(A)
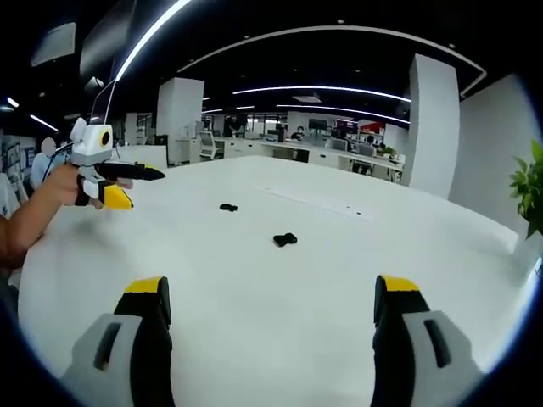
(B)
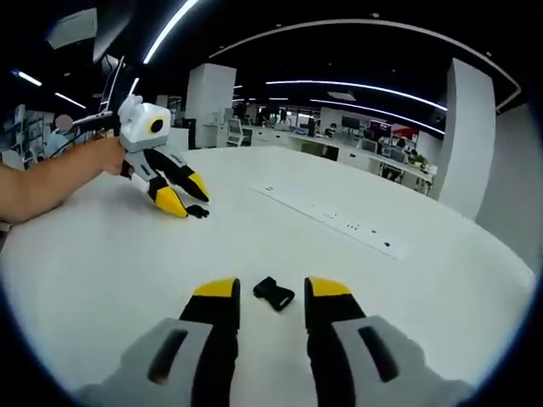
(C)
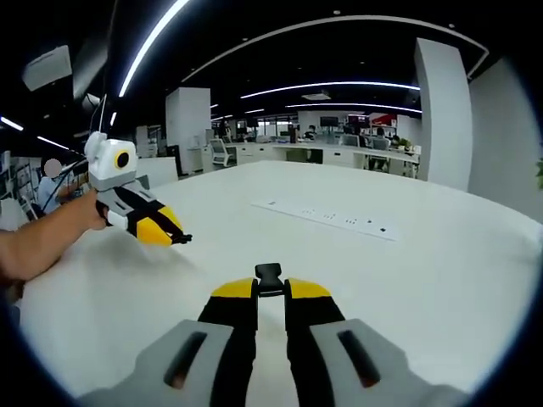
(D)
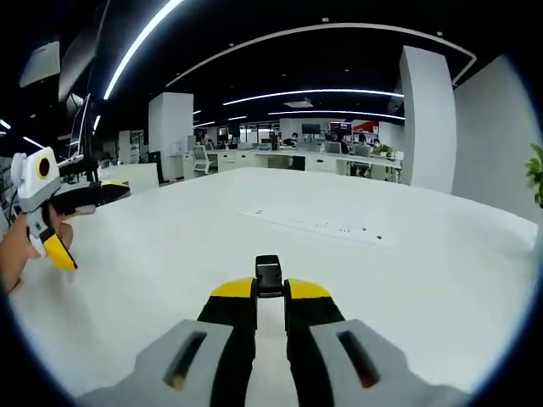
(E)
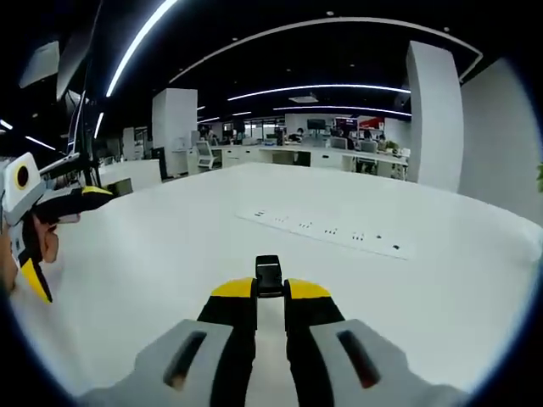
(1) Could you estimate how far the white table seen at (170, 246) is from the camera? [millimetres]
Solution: 226
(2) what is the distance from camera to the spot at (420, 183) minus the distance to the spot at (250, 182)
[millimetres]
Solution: 987
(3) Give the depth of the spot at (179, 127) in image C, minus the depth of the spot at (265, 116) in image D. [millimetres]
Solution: -1012
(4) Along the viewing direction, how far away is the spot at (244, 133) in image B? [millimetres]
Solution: 3152
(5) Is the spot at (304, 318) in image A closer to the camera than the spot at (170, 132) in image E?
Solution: yes
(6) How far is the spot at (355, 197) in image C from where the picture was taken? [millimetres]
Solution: 426
